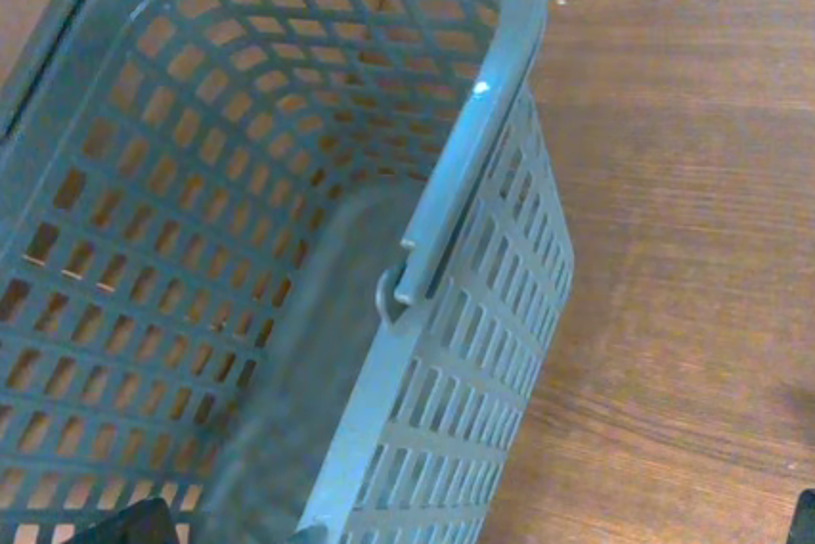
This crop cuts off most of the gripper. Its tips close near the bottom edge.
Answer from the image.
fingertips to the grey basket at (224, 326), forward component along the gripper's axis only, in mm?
360 mm

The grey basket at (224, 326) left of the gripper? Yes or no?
yes

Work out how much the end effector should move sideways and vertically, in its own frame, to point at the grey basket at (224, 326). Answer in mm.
208 mm left, then 154 mm down

